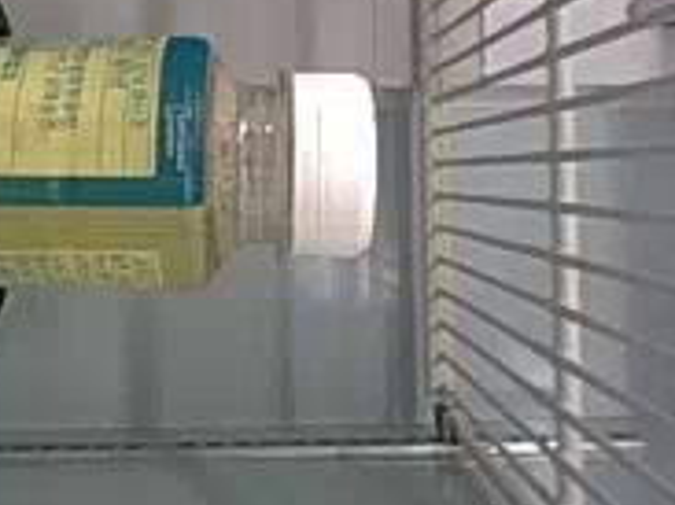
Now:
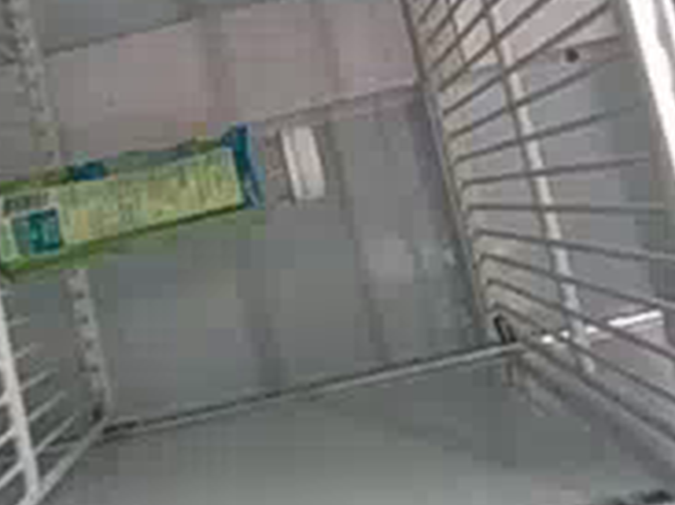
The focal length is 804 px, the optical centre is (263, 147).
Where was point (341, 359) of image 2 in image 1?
[231, 408]
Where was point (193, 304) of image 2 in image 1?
[61, 300]
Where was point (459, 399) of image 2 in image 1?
out of view
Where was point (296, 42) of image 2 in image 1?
out of view
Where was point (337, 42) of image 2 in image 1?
[318, 11]
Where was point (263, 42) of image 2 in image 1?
out of view
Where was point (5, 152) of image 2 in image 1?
out of view
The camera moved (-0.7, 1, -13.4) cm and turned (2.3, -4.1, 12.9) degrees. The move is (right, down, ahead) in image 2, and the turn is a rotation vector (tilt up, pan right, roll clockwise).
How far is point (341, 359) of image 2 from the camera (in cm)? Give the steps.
Match in image 1: (231, 408)
Lens distortion: small
Corrected for the turn = (231, 408) rotated by (-2.3, 4.1, -12.9) degrees = (352, 439)
Disparity in y = 439 - 359 = 80 px
Pixels from centre = 439 - 147 = 292 px
Depth = (focal length · move down - pixels from centre · move ahead) / disparity = (804 · 1 - 292 · (-13.4)) / 80 = (804 - (-3912.8)) / 80 = 4716.8 / 80 = 59.0 cm
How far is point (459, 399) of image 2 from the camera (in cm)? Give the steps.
Match in image 1: out of view, so can't triangulate
Estimated depth ≈ 44.6 cm
